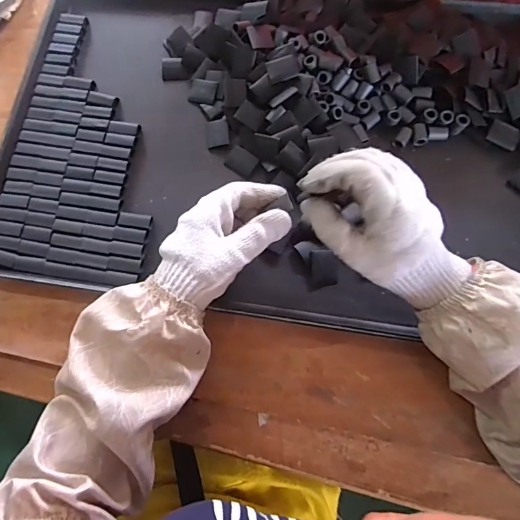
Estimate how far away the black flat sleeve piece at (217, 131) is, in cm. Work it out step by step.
Endpoints: (217, 119), (217, 148)
True size ≈ 3.3 cm
Apparent size = 148 − 119 = 29 px
Focal length ≈ 400 px
Depth = focal length × true size / apparent size = 400 × 3.3 / 29 = 45.5 cm
